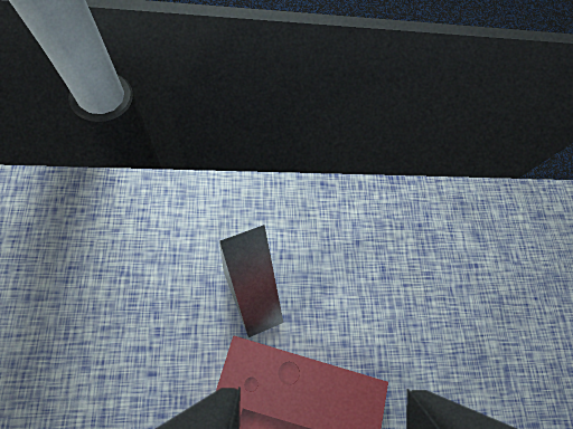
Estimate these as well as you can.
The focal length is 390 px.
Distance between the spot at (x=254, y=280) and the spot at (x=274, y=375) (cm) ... 11.2 centimetres
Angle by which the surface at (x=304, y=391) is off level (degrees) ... 0 degrees
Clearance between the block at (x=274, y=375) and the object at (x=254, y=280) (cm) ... 0.5 centimetres
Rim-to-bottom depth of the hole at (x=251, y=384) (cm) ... 0.4 centimetres
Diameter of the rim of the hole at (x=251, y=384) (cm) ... 1.6 centimetres
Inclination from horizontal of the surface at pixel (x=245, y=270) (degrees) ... 57 degrees
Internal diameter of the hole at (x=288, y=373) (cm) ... 2.5 centimetres
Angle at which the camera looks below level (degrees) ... 68 degrees
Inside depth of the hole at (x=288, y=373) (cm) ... 0.3 centimetres
